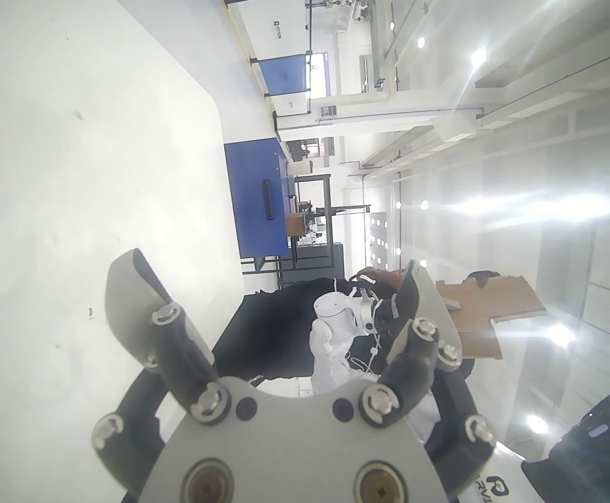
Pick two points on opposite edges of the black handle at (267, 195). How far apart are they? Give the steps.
True size ≈ 13.7 cm
Edges: (266, 179), (269, 220)
Size in the image = √((269 − 266)² + (220 − 179)²) = 41 px
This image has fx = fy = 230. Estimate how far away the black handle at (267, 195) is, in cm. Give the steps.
Depth = focal length × true size / size in the image = 230 × 13.7 / 41 = 76.9 cm
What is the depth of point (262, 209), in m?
0.798
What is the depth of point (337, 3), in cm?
447.5
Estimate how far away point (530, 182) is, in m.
3.792
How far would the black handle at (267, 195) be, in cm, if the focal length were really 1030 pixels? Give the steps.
Depth = focal length × true size / size in the image = 1030 × 13.7 / 41 = 344.2 cm
